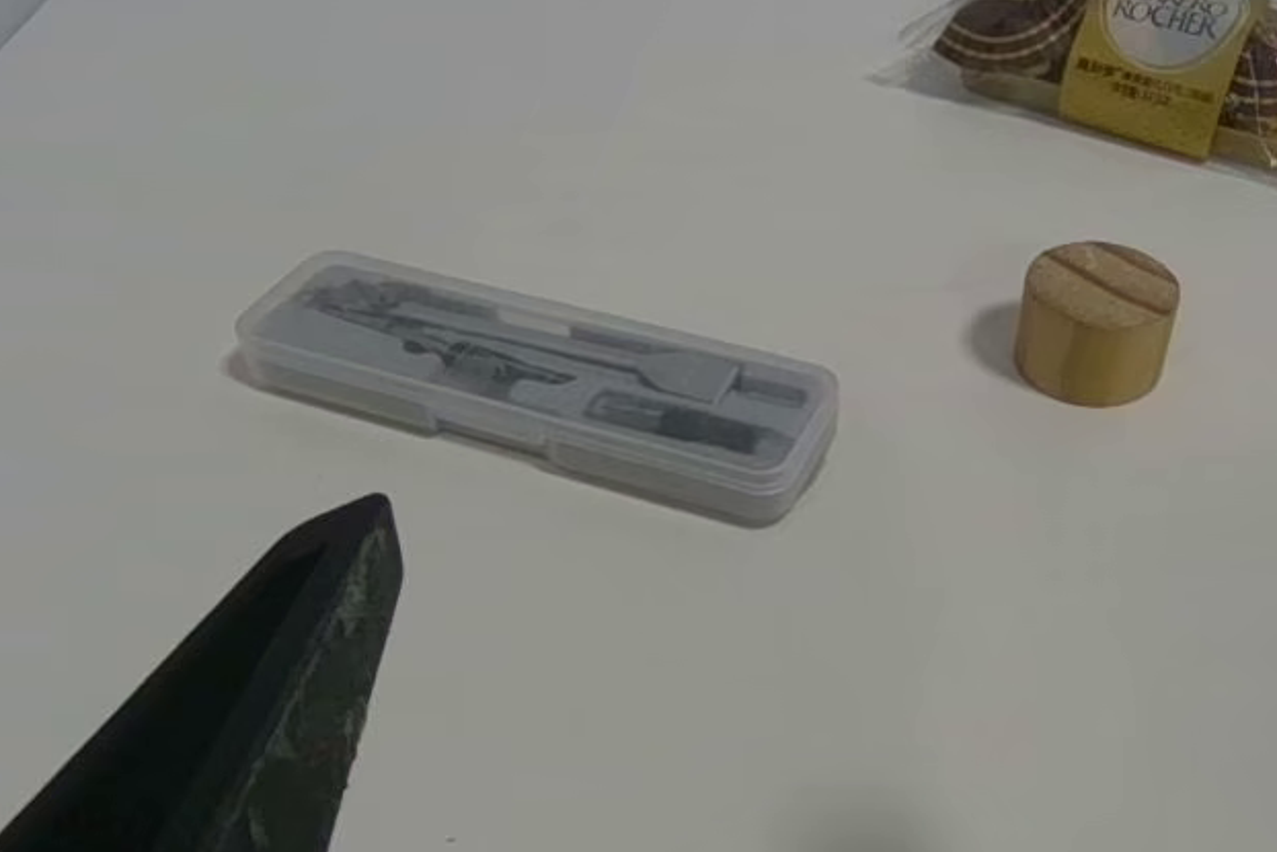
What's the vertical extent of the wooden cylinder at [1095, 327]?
Its top is 2.2 cm up.
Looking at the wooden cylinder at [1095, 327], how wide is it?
Probably around 3.0 cm.
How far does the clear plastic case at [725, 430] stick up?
It's 1.5 cm tall.
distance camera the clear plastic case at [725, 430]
It's about 25.4 cm away.
